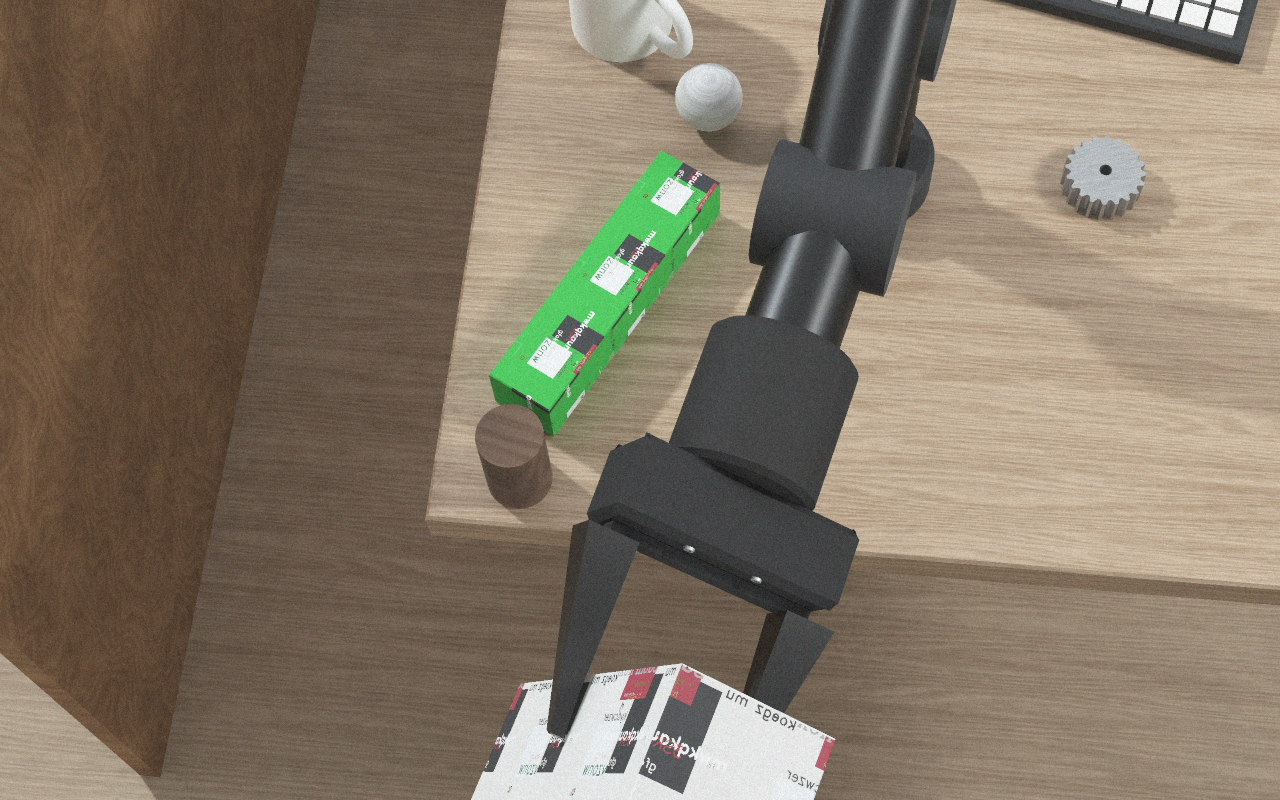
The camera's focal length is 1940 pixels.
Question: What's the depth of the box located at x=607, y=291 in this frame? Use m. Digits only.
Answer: 1.156

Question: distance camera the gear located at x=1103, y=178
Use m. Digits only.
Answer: 1.197

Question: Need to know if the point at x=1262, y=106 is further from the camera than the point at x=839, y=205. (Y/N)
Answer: Y

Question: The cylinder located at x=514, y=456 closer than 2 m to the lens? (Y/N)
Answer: Y

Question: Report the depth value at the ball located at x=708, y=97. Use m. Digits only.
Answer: 1.209

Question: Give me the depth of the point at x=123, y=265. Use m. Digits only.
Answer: 1.627

